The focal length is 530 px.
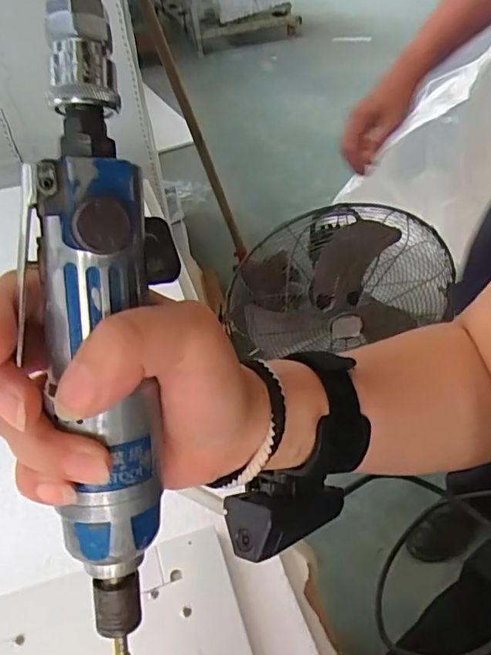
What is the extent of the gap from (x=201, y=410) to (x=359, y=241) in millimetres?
1040

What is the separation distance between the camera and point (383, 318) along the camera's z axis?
1299mm

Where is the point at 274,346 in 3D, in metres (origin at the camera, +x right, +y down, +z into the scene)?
(0.073, 0.047, 1.332)

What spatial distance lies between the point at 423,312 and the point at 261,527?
1250 millimetres

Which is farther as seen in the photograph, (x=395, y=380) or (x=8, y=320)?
(x=395, y=380)

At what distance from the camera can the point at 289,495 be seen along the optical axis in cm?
27.3

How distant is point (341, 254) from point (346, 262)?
28 mm

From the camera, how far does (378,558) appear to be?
664 mm

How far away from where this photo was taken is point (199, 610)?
322 mm

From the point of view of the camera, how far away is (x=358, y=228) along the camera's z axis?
118.0 cm

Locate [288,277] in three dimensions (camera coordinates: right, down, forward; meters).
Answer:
(0.125, -0.145, 1.511)

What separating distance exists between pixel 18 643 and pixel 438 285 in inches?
49.32

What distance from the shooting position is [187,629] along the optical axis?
31.5cm

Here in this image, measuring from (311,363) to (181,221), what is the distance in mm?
1920

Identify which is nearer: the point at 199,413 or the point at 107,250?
the point at 107,250

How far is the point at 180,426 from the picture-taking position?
20.3 cm

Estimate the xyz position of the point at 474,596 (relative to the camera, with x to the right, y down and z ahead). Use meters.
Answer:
(0.177, 0.207, 0.408)

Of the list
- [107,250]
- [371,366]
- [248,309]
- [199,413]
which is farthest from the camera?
[248,309]

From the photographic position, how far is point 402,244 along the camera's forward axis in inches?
48.79

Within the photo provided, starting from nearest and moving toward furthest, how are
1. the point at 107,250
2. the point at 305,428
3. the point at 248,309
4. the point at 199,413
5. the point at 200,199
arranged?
1. the point at 107,250
2. the point at 199,413
3. the point at 305,428
4. the point at 248,309
5. the point at 200,199

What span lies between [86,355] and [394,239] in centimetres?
115.9

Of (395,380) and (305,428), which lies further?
(395,380)

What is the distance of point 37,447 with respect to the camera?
0.570 feet
